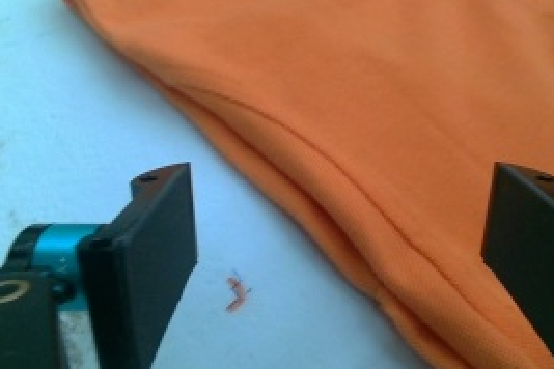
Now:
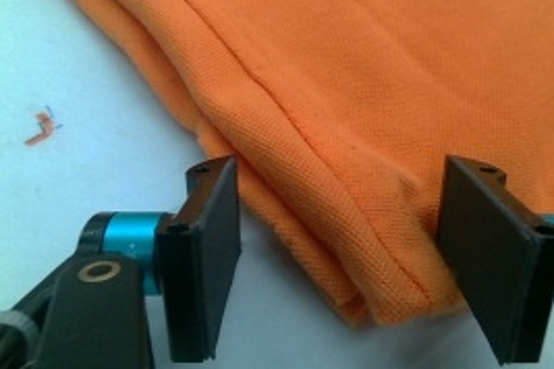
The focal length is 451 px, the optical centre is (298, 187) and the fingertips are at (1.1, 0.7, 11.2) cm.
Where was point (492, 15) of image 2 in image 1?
out of view
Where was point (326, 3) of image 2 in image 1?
[447, 159]
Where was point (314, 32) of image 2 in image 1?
[444, 189]
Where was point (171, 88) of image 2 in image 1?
[345, 256]
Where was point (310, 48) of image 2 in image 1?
[444, 206]
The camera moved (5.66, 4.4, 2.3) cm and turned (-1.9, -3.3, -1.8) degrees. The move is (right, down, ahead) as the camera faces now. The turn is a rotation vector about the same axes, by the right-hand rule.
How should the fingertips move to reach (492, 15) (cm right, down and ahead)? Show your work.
Match in image 1: out of view, so can't triangulate
Estimated depth ≈ 14.9 cm
Right of the camera = (x - centre x) · depth / focal length = (492 - 298) · 14.9 / 451 = 6.4 cm
Down from the camera = (y - centre y) · depth / focal length = (15 - 187) · 14.9 / 451 = -5.7 cm
From the fingertips = (right, down, depth) - fingertips = (6.4, -5.7, 14.9) - (1.1, 0.7, 11.2) = (5.3, -6.4, 3.7) cm
Would the fingertips close on that exact spot? no
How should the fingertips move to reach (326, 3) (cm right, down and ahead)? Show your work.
Match in image 1: (447, 159)
Lens distortion: small
With the camera's turn undone = (447, 159) rotated by (1.9, 3.3, 1.8) degrees = (478, 148)
Parallax in x = 478 - 326 = 152 px
Pixels from centre = 478 - 298 = 180 px
Depth = (focal length · move right - pixels from centre · move ahead) / parallax = (451 · 5.66 - 180 · 2.3) / 152 = (2552.66 - 414) / 152 = 2138.66 / 152 = 14.1 cm
Right of the camera = (x - centre x) · depth / focal length = (326 - 298) · 14.1 / 451 = 0.9 cm
Down from the camera = (y - centre y) · depth / focal length = (3 - 187) · 14.1 / 451 = -5.8 cm
From the fingertips = (right, down, depth) - fingertips = (0.9, -5.8, 14.1) - (1.1, 0.7, 11.2) = (-0.2, -6.5, 2.9) cm
Would the fingertips close on that exact spot? no
